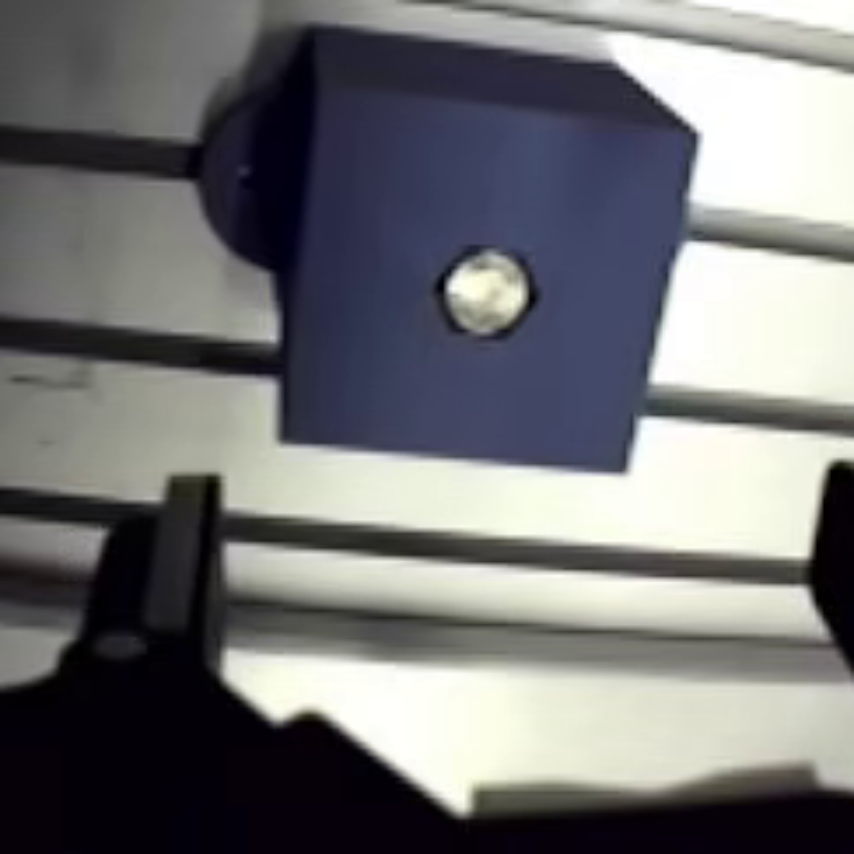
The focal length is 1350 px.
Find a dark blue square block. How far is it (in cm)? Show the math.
Location: (481, 148)
Opposite edges: (294, 234), (667, 270)
Apparent size = √((667 − 294)² + (270 − 234)²) = 375 px
True size ≈ 7.4 cm
Depth = focal length × true size ÷ apparent size = 1350 × 7.4 ÷ 375 = 26.6 cm
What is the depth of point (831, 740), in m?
0.386
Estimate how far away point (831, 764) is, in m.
0.390
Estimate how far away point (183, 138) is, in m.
0.319
